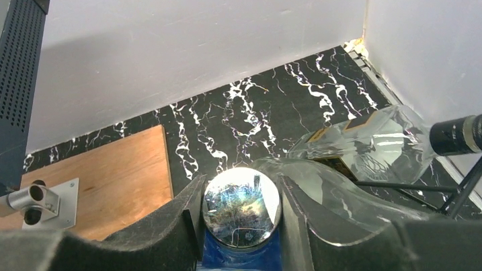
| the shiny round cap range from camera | 117 mm |
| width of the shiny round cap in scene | 31 mm |
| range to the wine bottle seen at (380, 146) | 275 mm |
